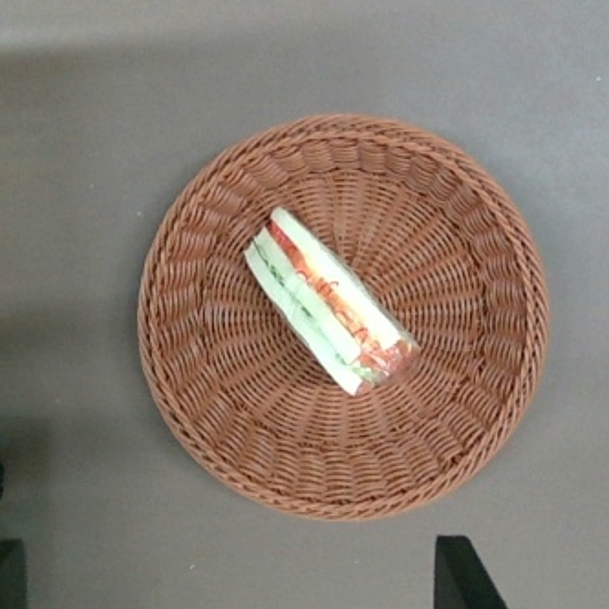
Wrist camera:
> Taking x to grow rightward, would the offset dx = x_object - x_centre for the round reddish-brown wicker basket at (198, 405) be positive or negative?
Negative.
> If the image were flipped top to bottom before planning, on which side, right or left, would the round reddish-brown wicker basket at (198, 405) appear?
Left.
